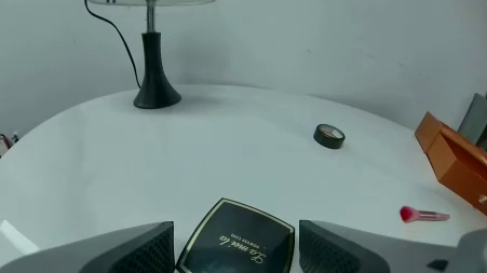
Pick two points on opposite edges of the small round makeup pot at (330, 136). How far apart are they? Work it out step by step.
Physical span ≈ 4.8 cm
Edge pixels: (315, 130), (342, 143)
Apparent span = √((342 − 315)² + (143 − 130)²) = 30 px
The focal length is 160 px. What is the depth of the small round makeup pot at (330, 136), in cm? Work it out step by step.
Depth = focal length × physical span / apparent span = 160 × 4.8 / 30 = 25.6 cm
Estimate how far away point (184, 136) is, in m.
0.23
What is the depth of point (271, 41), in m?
0.39
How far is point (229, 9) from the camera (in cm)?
34.2
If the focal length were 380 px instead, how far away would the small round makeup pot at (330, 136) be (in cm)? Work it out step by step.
Depth = focal length × physical span / apparent span = 380 × 4.8 / 30 = 60.8 cm
